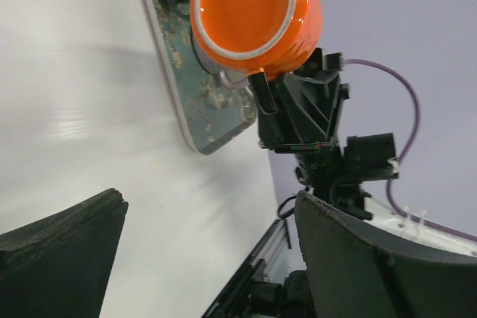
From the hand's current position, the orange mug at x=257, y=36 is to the right.
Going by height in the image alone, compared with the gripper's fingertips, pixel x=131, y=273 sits lower.
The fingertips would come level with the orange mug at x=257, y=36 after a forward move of 4 inches.
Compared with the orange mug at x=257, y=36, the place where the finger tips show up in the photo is lower.
